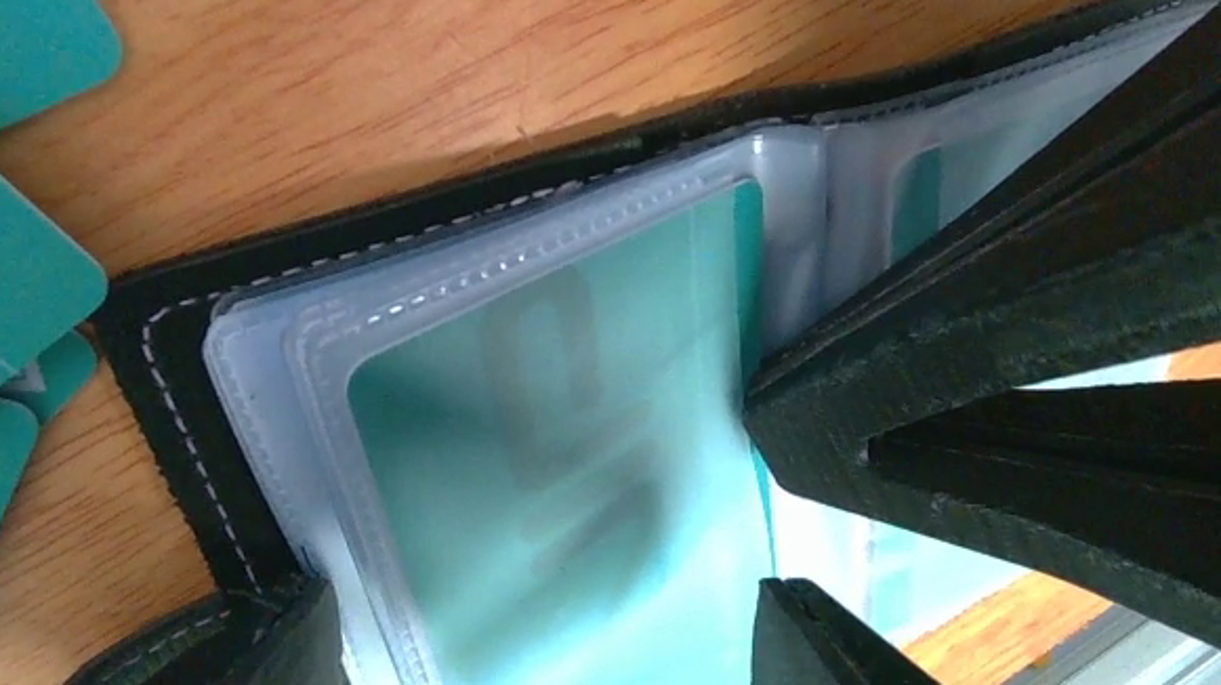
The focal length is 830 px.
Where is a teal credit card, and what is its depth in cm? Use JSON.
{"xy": [555, 440], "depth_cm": 9.7}
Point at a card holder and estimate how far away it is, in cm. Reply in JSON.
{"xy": [900, 116], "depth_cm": 9.3}
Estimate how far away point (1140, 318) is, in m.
0.062
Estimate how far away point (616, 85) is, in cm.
8.8
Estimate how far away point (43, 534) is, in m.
0.085
